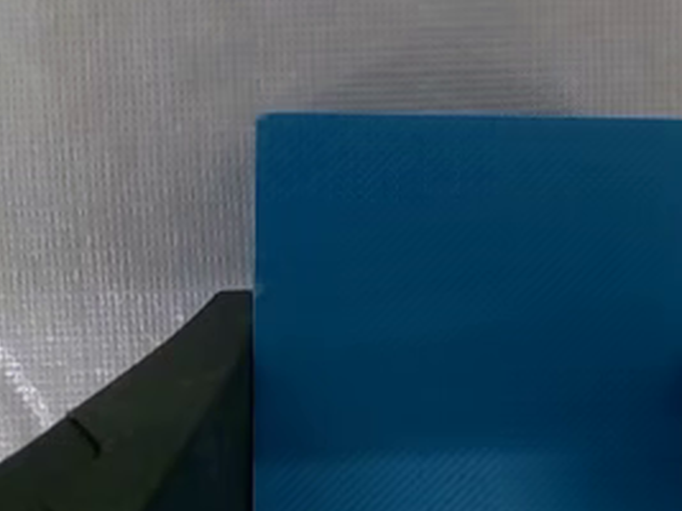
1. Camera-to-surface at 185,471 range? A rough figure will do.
about 3 inches
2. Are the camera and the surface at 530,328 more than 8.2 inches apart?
no
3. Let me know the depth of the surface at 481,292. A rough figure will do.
about 4 inches
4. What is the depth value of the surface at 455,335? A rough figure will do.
about 4 inches
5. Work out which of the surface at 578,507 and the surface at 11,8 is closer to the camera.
the surface at 578,507
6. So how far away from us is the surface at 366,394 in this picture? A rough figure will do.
about 4 inches
